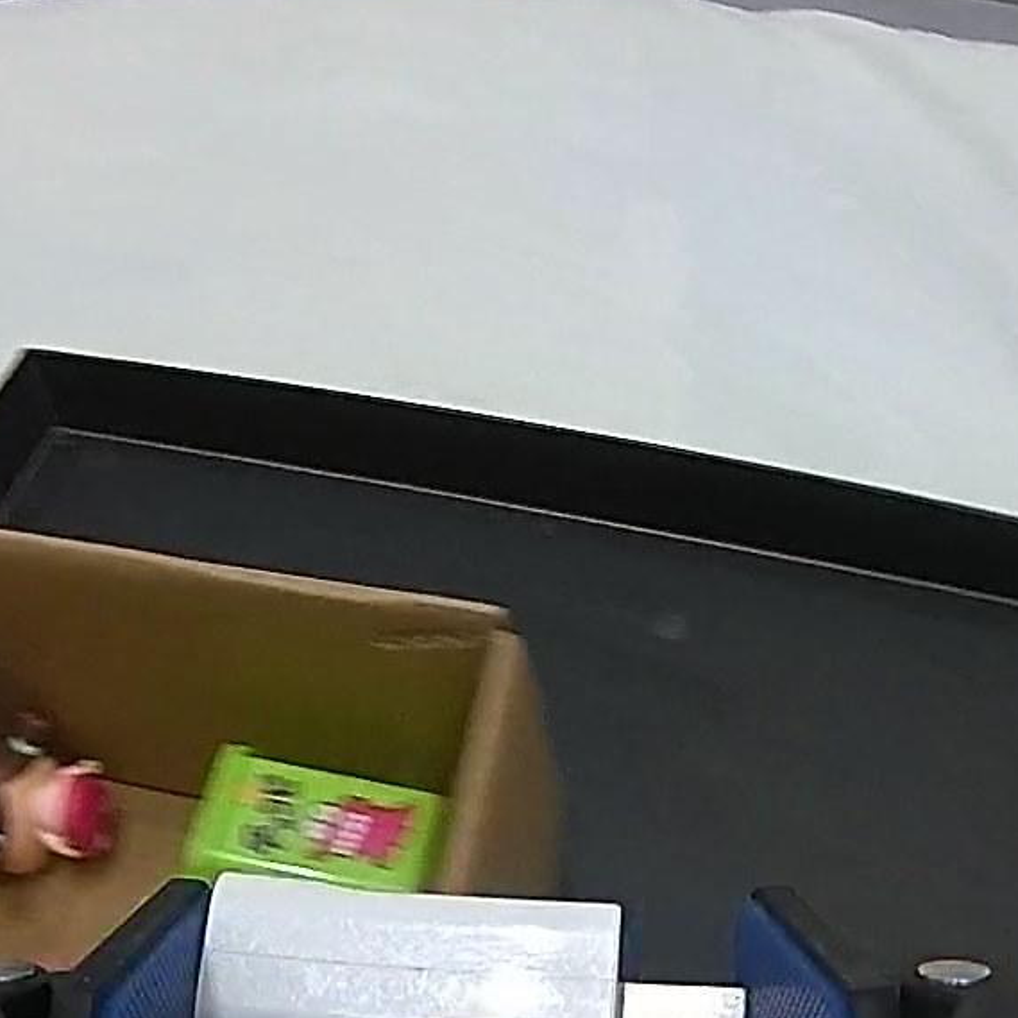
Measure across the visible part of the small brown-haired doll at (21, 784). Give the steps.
Actual size ≈ 3.6 cm
Endpoints: (8, 731), (42, 869)
Apparent size = sqrt((42 - 8)^2 + (869 - 731)^2) = 142 px
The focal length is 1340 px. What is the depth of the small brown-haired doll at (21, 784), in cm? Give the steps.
Distance from the camera = focal length * actual size / apparent size = 1340 * 3.6 / 142 = 34.0 cm
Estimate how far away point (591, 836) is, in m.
0.355
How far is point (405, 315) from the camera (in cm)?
47.3
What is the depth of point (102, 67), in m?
0.583
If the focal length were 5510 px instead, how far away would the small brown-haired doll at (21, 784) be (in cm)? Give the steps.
Distance from the camera = focal length * actual size / apparent size = 5510 * 3.6 / 142 = 139.7 cm
